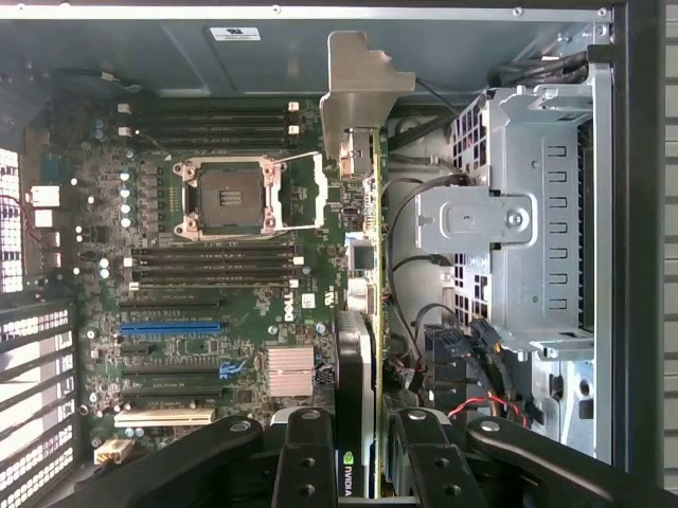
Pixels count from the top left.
Distance of the surface at (28, 139) from the lens? A rough figure will do.
34 centimeters
How distant is the surface at (105, 201) from the surface at (174, 146)? A rough figure will do.
8 centimeters
Give the depth of the surface at (105, 201) relative to the camera. A rough figure will do.
37 centimeters
What depth would a depth sensor at the camera report for the surface at (174, 146)? A rough figure will do.
37 centimeters
how far away is the surface at (28, 139) from the surface at (271, 68)
A rough figure will do.
21 centimeters
The surface at (646, 351) vs the surface at (271, 68), which is nearer the lens?
The surface at (646, 351)
I want to know how far the surface at (154, 101) is from the camera. A rough figure will do.
37 centimeters
